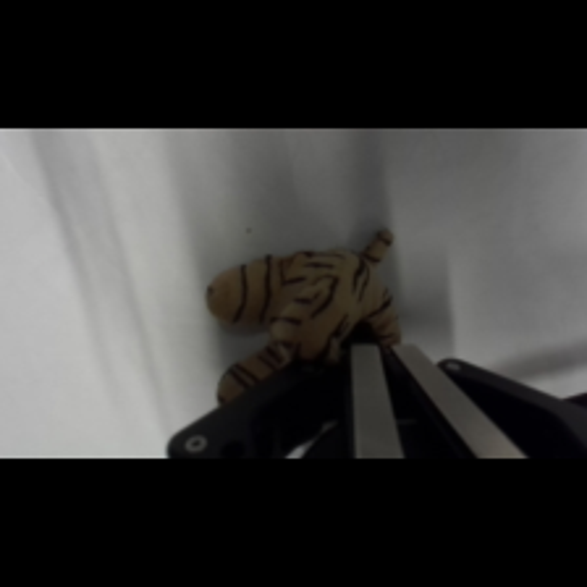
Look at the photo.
The point at (315,245) is at a depth of 17.0 cm.
The distance from the camera to the white table seen at (106,263) is 17.0 cm.
The point at (258,305) sits 15.0 cm from the camera.
The point at (108,218) has a depth from the camera of 16.7 cm.
The camera is separated from the point at (470,321) by 17.8 cm.
